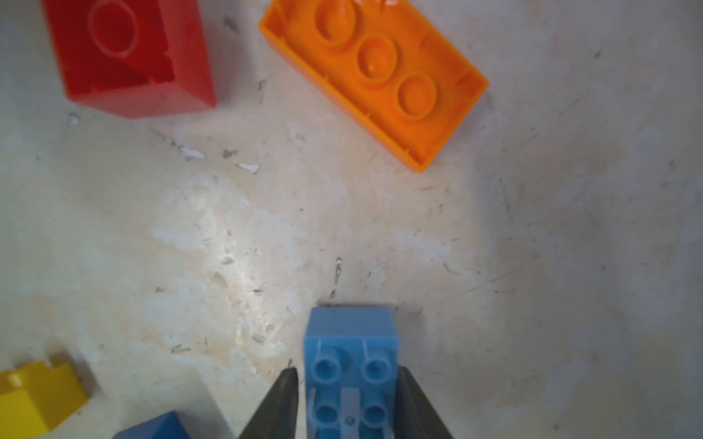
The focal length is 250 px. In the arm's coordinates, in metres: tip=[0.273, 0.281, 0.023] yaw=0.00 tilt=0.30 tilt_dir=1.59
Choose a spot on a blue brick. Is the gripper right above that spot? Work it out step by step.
Blue brick: pixel (350, 327)
Where the gripper would land: (348, 373)
Offset right in the image ≈ 0.000 m
Offset up in the image ≈ 0.022 m
Image right, in the arm's axes = (cos(yaw), sin(yaw)) = (cos(0.00), sin(0.00)) = (1.000, 0.000)
Image up, in the arm's axes = (-sin(yaw), cos(yaw)) = (0.000, 1.000)
Move = offset right × image right + offset up × image up = 0.000 × (1.000, 0.000) + 0.022 × (0.000, 1.000) = (0.000, 0.022) m
New position = tip + move = (0.273, 0.281) + (0.000, 0.022) = (0.273, 0.303) m
Distance to move = √(0.000² + 0.022²) = 0.022 m
Lined up (within 0.02 m)? 0.022 ≥ 0.02, so no
